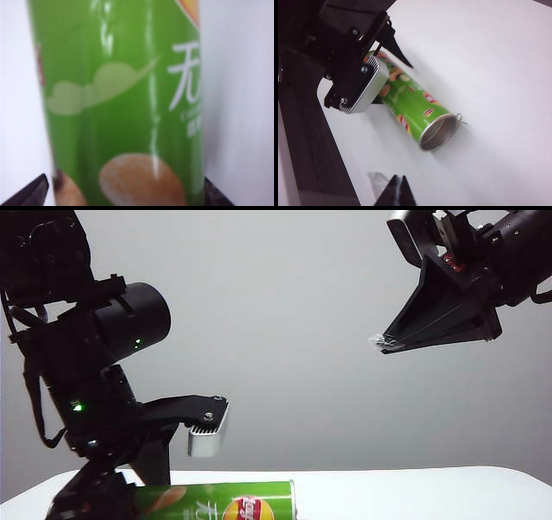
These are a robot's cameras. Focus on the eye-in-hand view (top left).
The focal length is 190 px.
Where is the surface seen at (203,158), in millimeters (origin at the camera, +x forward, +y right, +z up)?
(135, 44, -38)

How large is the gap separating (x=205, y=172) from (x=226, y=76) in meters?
0.068

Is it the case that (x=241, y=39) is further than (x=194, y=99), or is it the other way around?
(x=241, y=39)

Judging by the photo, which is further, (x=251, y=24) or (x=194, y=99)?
(x=251, y=24)

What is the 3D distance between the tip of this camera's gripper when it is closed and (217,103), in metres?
0.078

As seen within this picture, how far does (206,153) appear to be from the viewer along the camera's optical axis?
135 millimetres

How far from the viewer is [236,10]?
0.384ft

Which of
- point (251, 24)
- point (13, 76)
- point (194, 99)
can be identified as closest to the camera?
point (194, 99)

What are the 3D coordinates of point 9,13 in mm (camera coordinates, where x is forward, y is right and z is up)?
(157, -106, 73)

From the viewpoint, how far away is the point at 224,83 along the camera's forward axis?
125 millimetres

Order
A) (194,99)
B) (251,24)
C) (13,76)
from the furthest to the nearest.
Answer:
(13,76), (251,24), (194,99)

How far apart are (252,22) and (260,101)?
48 millimetres

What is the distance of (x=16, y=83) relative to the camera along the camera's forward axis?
16.7cm

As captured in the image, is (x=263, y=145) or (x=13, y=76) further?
(x=13, y=76)

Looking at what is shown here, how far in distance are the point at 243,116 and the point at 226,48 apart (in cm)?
4.4

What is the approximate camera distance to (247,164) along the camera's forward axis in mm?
129

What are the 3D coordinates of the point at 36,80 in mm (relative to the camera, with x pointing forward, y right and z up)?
(161, -85, 19)

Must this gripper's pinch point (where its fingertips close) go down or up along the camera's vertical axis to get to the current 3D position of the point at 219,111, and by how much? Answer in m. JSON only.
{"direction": "up", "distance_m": 0.033}

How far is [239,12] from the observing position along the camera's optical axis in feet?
0.384

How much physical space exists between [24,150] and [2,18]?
0.114 metres

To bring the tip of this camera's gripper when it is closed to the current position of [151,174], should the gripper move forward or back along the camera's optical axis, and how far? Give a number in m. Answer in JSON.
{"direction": "back", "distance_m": 0.036}

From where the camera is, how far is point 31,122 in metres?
0.170

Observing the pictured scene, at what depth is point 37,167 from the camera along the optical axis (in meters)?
0.176

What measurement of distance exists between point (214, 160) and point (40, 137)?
0.143 metres

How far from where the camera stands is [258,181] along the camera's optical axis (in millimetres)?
129

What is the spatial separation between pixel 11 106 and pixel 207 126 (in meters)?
0.165

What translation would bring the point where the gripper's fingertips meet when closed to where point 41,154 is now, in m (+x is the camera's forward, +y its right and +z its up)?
(0.078, -0.078, -0.007)
